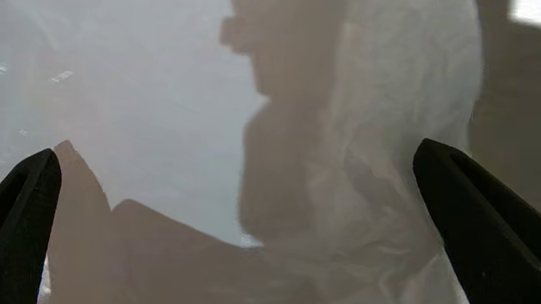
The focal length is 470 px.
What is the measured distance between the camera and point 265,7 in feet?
0.539

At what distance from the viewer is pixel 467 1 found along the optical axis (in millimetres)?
156

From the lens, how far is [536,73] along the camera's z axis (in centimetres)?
15.6

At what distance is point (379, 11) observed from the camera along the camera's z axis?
0.160 meters

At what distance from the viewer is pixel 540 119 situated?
0.515 feet

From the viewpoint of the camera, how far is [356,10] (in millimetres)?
161

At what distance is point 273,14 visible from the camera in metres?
0.164
